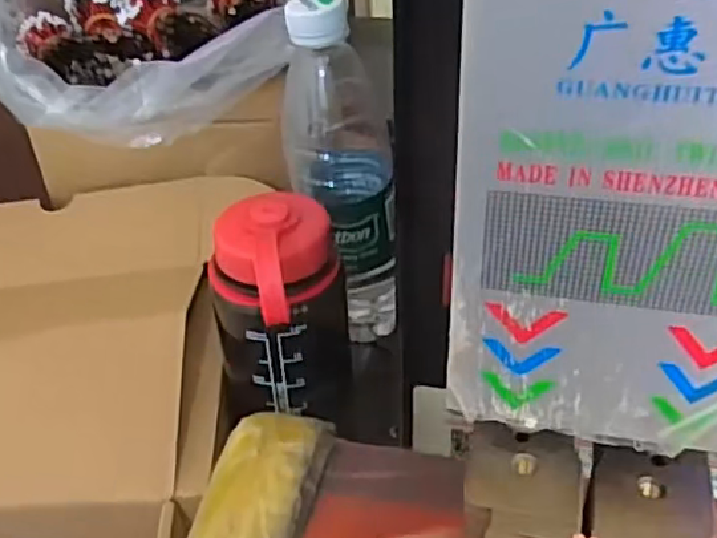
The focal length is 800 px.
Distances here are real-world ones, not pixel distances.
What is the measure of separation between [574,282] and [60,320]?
384 mm

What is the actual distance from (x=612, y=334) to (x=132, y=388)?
38.1 cm

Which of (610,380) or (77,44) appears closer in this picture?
(610,380)

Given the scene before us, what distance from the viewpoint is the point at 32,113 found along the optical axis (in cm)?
47.8

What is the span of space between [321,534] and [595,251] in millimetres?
189

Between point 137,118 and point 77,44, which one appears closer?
point 137,118

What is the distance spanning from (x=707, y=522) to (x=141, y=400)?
37.4 centimetres

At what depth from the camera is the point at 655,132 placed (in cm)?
13.8

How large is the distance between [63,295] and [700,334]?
16.03 inches

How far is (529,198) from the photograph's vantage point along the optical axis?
0.151 metres

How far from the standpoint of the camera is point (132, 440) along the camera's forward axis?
0.485 metres

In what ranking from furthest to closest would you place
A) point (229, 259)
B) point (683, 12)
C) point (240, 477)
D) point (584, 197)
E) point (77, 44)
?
point (77, 44) → point (229, 259) → point (240, 477) → point (584, 197) → point (683, 12)

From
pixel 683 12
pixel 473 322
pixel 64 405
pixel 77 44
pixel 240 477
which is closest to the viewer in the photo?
pixel 683 12

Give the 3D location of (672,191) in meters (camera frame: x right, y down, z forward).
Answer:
(0.054, -0.013, 0.144)

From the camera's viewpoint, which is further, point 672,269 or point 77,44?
point 77,44

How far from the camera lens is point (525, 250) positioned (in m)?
0.158

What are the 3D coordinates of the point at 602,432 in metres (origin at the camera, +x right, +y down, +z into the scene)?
(0.054, 0.036, 0.180)

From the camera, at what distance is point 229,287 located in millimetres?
380

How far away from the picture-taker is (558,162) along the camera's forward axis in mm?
146

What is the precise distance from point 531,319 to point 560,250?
0.060ft

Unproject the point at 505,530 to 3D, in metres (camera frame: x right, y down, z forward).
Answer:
(0.034, 0.060, 0.185)

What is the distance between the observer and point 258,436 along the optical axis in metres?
0.327

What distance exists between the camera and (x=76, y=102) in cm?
46.8
